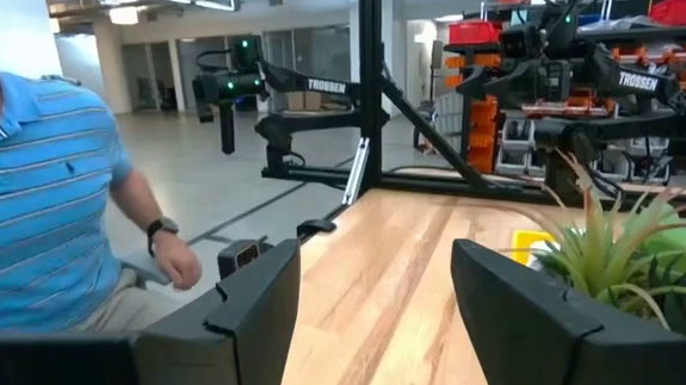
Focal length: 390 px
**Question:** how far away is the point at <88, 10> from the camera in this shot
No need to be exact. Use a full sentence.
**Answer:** The depth of the point at <88, 10> is 494 centimetres.

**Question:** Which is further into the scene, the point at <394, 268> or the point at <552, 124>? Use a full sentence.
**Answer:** Seen from the camera, of the point at <394, 268> and the point at <552, 124> the further one is the point at <552, 124>.

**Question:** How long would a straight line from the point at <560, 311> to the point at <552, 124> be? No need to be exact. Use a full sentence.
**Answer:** Between the point at <560, 311> and the point at <552, 124>, the distance is 70 centimetres.

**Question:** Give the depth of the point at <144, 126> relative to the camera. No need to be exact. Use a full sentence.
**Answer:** Judging by eye, the point at <144, 126> is 517 centimetres from the camera.

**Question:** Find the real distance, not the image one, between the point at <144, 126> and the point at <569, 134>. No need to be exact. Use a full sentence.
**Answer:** The direct distance between the point at <144, 126> and the point at <569, 134> works out to 552 centimetres.

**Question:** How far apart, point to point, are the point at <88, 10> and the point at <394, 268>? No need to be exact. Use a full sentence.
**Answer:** The point at <394, 268> lies at a distance from the point at <88, 10> of about 611 centimetres.

